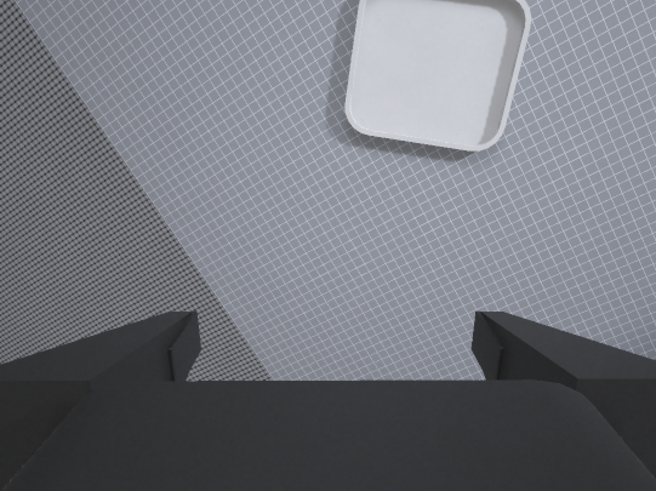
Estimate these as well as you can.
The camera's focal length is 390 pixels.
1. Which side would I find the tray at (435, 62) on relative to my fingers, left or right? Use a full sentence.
Horizontally, the tray at (435, 62) is offset from the gripper to the right.
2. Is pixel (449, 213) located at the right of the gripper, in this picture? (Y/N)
Y
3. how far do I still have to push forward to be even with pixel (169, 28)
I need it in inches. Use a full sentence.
Only counting the approach direction, pixel (169, 28) is forward of the fingertip plane by 10.5 inches.
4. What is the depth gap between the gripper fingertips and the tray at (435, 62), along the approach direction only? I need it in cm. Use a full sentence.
In the gripper's forward direction, the gap from the tips to the tray at (435, 62) measures 23.2 centimeters.
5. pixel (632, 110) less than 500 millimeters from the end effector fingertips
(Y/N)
Y
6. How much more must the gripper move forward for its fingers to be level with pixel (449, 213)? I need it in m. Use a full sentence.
The remaining forward travel before the fingers are even with pixel (449, 213) is 0.229 meters.
